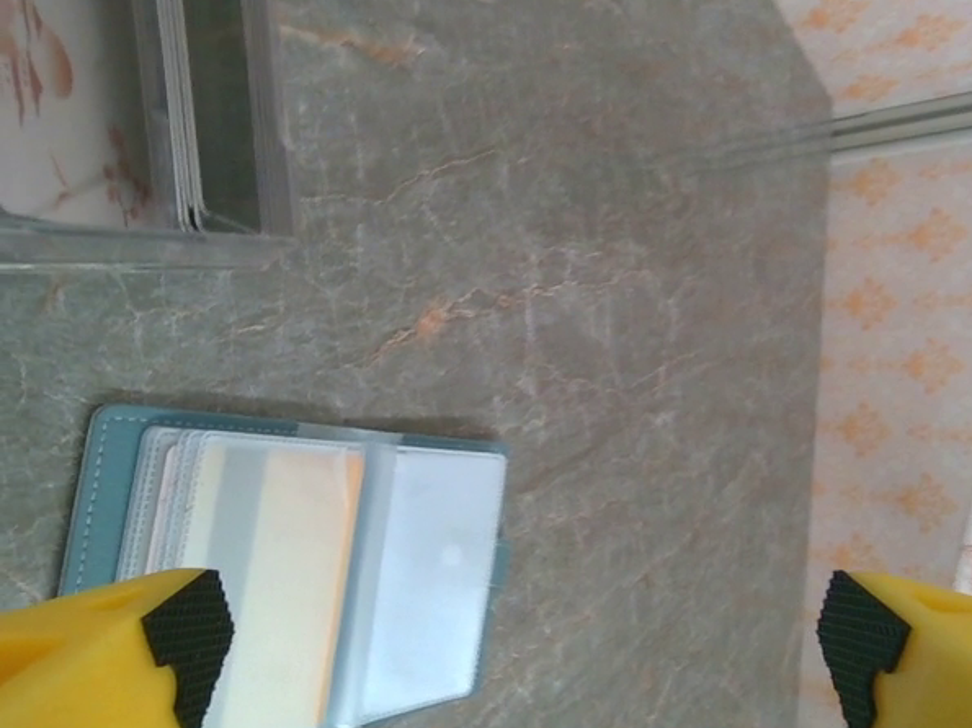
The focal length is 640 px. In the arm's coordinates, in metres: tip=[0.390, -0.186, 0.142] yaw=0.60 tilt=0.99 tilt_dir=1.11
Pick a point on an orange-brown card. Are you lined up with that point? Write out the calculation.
Orange-brown card: at (303, 575)
Going straight down, the gripper lands at: (158, 490)
Error right in the image: about 0.038 m
Error up in the image: about -0.032 m
Image right, in the arm's axes = (cos(yaw), sin(yaw)) = (cos(0.60), sin(0.60)) = (0.825, 0.565)
Image up, in the arm's axes = (-sin(yaw), cos(yaw)) = (-0.565, 0.825)
Move = error right * image right + error up * image up = 0.038 * (0.825, 0.565) + (-0.032) * (-0.565, 0.825) = (0.049, -0.005) m
Goal = tip + move = (0.390, -0.186) + (0.049, -0.005) = (0.439, -0.191) m
Length of the move = sqrt(0.049^2 + (-0.005)^2) = 0.049 m
Lined up (within 0.02 m)? 0.049 >= 0.02, so no
